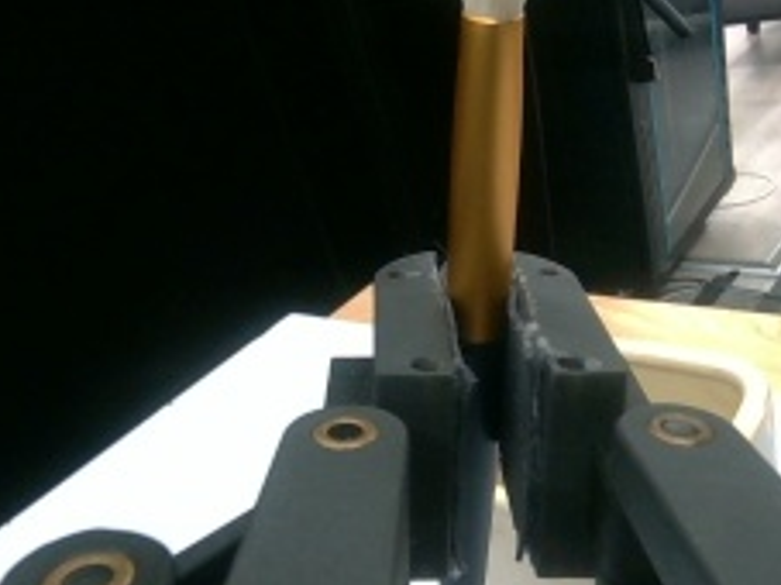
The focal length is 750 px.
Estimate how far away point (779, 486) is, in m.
0.068
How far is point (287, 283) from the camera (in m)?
1.391
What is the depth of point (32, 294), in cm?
106.5
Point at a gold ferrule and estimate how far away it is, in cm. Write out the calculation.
Location: (490, 56)
Edges: (474, 342), (494, 23)
Size in the image = sqrt((494 - 474)^2 + (342 - 23)^2) = 320 px
Actual size ≈ 4.3 cm
Depth = focal length * actual size / size in the image = 750 * 4.3 / 320 = 10.1 cm
